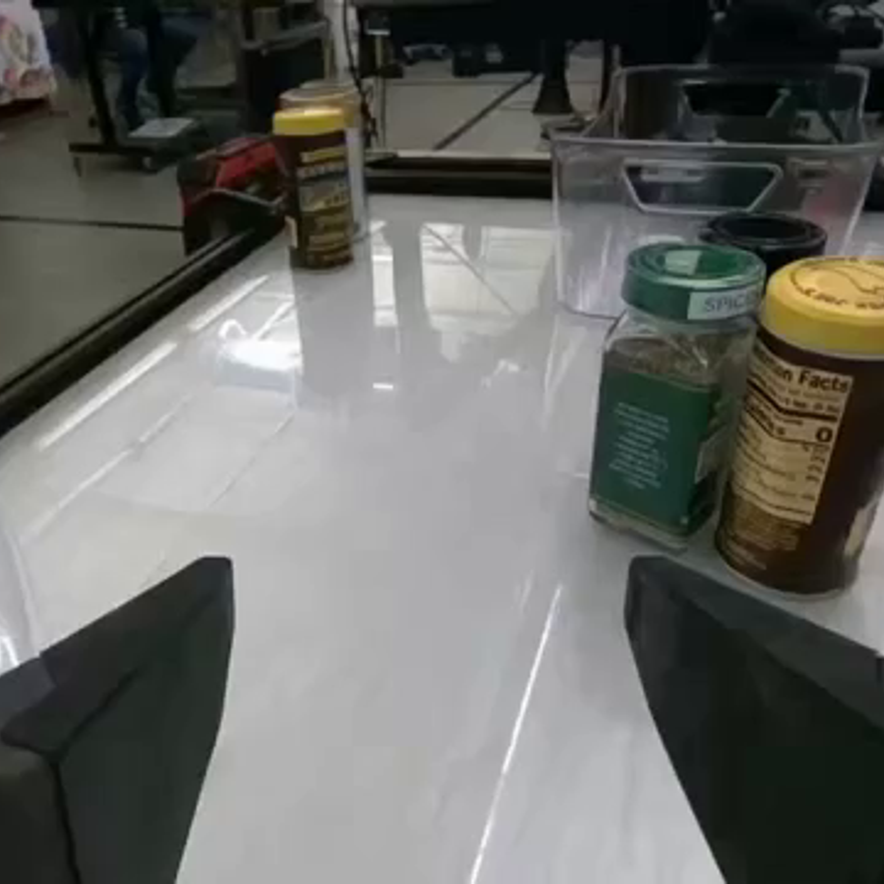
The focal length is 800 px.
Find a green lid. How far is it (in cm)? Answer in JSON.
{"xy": [693, 283], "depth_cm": 25.1}
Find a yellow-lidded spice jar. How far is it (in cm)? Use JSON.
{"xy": [853, 308], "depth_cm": 22.7}
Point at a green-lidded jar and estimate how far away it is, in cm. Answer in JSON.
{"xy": [678, 345], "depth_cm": 26.3}
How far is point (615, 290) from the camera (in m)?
0.471
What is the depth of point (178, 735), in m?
0.084
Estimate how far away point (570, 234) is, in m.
0.464
